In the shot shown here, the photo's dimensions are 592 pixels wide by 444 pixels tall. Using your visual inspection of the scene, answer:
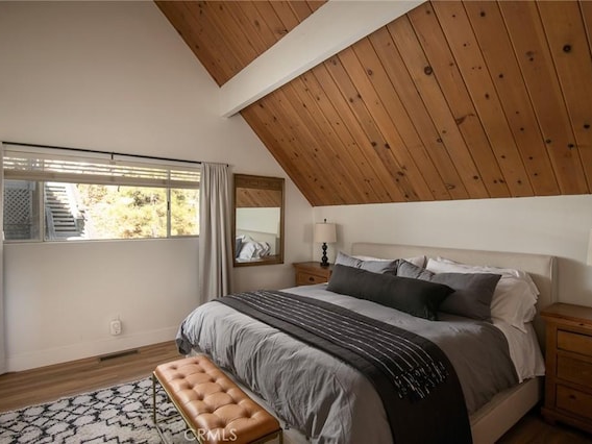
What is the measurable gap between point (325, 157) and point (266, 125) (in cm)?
88

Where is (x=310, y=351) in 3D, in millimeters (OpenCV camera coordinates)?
(72, 679, 1733)

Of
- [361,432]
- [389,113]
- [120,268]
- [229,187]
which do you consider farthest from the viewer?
[229,187]

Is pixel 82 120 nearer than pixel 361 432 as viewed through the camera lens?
No

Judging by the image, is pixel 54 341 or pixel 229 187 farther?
pixel 229 187

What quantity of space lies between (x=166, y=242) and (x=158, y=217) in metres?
0.29

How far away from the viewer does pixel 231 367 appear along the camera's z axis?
6.74 feet

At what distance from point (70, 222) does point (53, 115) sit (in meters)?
1.01

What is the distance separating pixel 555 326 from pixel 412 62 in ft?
6.79

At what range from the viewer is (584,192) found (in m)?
2.48

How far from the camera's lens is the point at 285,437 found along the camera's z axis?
65.1 inches

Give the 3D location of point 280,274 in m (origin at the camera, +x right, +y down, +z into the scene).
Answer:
(-0.22, 0.74, 4.65)

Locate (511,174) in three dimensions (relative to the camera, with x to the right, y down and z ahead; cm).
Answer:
(174, -38, 270)

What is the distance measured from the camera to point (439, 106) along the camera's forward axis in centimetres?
255

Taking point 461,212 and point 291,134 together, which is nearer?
point 461,212

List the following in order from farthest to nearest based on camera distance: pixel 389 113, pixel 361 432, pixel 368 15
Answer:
pixel 389 113, pixel 368 15, pixel 361 432

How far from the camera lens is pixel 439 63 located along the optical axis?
2298mm

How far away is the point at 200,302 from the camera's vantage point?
3.87 metres

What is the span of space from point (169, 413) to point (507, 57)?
3226mm

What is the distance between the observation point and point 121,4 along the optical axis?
342 cm

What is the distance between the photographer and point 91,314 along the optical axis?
325cm

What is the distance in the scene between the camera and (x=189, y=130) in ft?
12.6

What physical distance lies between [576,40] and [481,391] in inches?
78.2
